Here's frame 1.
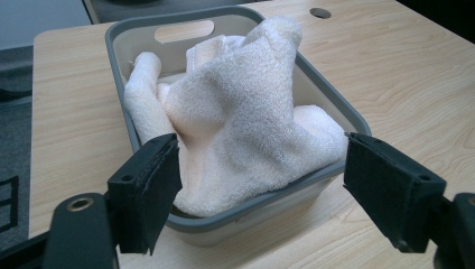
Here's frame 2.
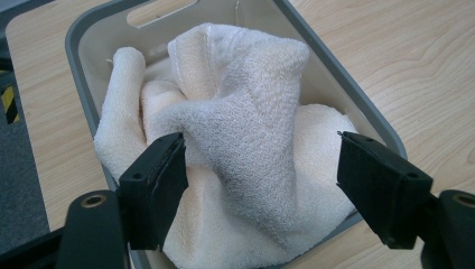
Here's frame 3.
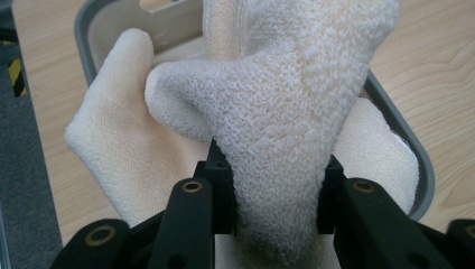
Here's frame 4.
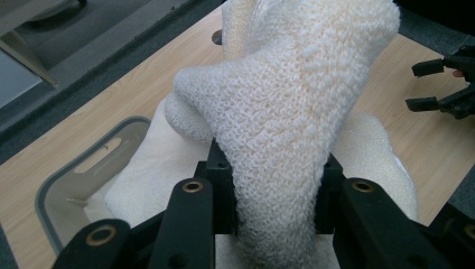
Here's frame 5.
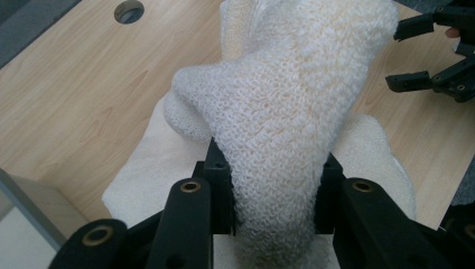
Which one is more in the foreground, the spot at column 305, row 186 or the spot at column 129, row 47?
the spot at column 305, row 186
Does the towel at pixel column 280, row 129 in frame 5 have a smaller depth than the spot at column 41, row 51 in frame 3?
yes
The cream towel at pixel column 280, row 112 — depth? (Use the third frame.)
8.0 cm
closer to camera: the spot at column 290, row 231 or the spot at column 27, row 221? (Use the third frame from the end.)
the spot at column 290, row 231
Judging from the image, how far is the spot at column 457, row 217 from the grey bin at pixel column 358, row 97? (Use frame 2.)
14.3 cm
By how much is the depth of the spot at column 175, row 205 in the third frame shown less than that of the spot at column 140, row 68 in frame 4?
47.0 cm
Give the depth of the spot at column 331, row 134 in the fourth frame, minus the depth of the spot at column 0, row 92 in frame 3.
-92.4 cm
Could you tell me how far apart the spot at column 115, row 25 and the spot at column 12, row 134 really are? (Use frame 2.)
108.0 cm
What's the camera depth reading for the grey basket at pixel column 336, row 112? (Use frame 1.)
24.3 cm
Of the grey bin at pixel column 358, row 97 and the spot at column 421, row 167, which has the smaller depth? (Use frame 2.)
the grey bin at pixel column 358, row 97
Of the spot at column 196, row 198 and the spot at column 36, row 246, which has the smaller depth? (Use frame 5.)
the spot at column 196, row 198
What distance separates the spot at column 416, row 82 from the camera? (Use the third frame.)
26.8 cm
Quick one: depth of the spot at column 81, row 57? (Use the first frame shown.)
37.9 cm
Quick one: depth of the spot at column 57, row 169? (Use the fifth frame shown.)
31.2 cm
